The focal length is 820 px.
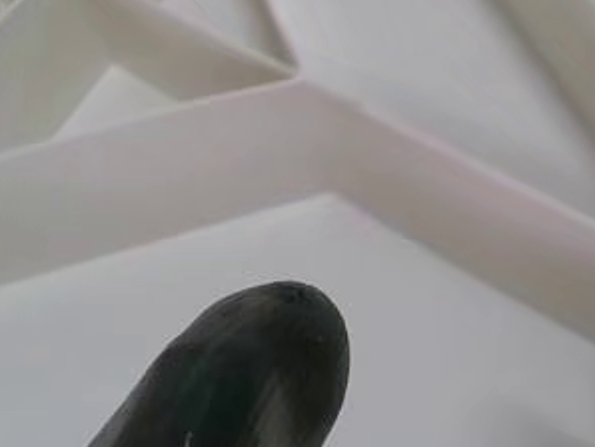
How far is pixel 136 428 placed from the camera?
0.223 ft

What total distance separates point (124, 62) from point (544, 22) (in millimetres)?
99

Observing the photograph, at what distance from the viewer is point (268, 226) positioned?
0.552 feet

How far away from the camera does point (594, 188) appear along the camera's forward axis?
0.524ft

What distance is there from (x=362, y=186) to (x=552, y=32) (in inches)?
2.52

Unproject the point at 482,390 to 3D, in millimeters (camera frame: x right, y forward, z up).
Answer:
(31, 134, -28)

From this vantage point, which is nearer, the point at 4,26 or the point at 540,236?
the point at 540,236

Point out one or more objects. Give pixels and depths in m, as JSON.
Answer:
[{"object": "ribbed underside", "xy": [454, 112], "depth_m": 0.178}]

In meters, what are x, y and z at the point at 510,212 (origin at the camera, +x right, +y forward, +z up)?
(0.038, 0.143, 0.002)

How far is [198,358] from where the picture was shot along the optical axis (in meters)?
0.076

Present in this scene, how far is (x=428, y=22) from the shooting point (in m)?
0.201

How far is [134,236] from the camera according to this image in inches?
6.66

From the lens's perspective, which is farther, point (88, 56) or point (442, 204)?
point (88, 56)

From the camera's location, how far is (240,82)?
0.589ft

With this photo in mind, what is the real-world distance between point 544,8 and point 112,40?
3.97 inches

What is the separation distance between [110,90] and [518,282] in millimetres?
105

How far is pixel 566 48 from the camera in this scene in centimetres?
18.3

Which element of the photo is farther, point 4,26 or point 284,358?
point 4,26
